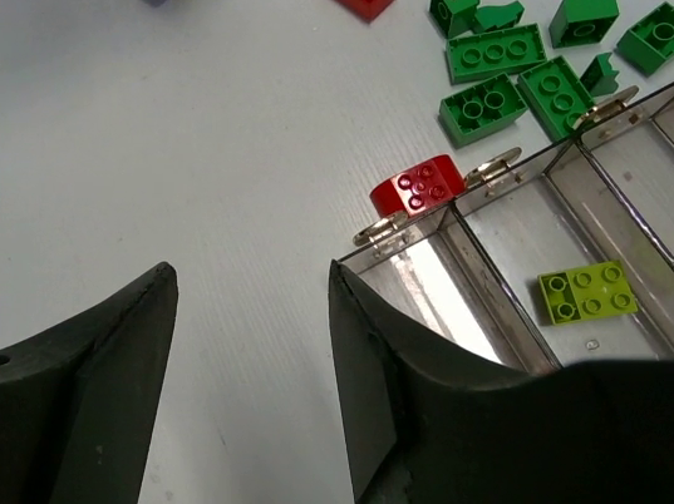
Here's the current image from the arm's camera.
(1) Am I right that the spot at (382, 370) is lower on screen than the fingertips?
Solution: Yes.
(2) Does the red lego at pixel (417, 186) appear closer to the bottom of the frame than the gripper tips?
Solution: No.
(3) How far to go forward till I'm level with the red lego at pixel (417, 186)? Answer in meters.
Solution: Roughly 0.148 metres.
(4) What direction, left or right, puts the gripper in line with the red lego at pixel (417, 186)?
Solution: The red lego at pixel (417, 186)? right.
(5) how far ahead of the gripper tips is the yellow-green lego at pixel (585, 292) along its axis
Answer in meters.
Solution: The yellow-green lego at pixel (585, 292): 0.073 metres.
